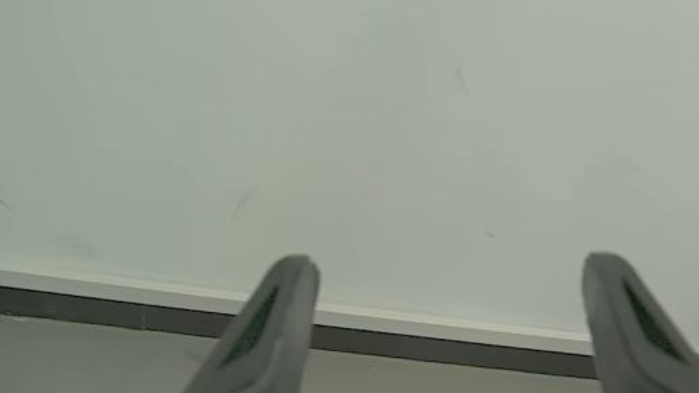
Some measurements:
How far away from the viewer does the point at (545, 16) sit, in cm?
62.7cm from the camera.
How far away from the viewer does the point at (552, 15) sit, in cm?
62.7cm from the camera.
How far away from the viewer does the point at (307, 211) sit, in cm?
74.2cm from the camera.
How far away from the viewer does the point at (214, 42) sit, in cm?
65.8cm from the camera.
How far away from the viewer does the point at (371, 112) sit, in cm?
68.4cm from the camera.
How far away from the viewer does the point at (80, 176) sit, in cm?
73.2cm from the camera.
